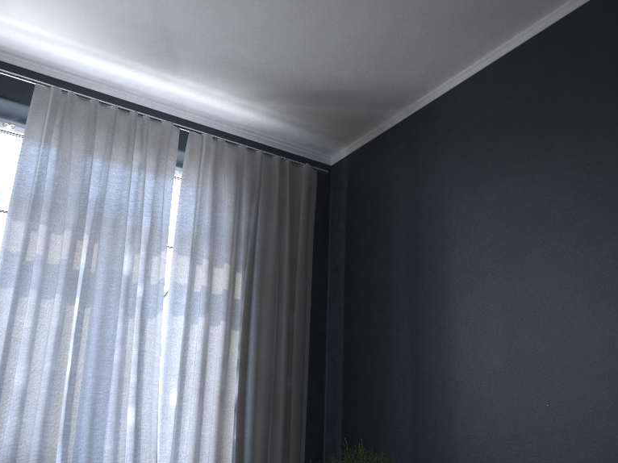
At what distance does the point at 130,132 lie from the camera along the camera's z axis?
164 inches

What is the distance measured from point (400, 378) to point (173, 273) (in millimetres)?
1416

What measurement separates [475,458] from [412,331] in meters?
0.83

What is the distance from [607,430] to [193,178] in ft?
8.79

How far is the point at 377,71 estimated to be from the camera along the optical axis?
163 inches

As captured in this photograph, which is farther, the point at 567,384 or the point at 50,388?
the point at 50,388

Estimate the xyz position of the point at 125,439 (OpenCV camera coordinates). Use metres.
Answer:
(-0.92, 1.04, 3.61)

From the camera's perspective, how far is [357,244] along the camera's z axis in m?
4.67

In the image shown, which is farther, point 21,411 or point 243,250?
point 243,250

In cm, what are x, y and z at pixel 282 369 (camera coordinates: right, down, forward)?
(-15, 81, 422)

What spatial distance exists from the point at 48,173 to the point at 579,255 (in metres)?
2.73

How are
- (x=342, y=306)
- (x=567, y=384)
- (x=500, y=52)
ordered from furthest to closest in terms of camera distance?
(x=342, y=306) → (x=500, y=52) → (x=567, y=384)

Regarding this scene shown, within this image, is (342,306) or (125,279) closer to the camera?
(125,279)

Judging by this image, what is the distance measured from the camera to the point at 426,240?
406 cm

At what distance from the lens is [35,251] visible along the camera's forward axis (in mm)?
3683

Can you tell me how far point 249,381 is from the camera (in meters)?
4.11

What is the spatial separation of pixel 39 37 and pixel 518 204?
270 cm

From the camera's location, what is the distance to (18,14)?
3790 mm

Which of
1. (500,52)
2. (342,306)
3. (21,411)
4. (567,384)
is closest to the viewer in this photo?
(567,384)

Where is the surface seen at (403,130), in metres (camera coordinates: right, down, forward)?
(0.60, -0.64, 4.50)

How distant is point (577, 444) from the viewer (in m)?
2.91

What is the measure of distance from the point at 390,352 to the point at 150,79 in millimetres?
2145

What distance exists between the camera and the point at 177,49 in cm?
402
